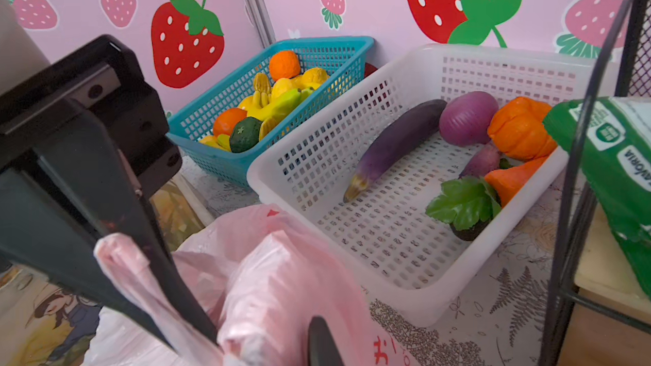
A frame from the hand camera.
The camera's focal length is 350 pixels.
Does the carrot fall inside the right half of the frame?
Yes
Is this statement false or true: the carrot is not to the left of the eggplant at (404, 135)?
True
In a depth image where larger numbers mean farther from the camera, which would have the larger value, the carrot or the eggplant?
The eggplant
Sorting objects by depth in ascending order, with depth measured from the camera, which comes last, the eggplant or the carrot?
The eggplant
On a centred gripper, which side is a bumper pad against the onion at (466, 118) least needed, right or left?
Left
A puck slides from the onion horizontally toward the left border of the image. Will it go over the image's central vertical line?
Yes
